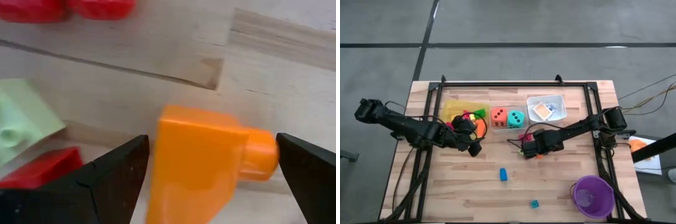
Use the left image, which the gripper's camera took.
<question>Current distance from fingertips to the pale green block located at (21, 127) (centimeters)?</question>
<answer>approx. 9.1 cm</answer>
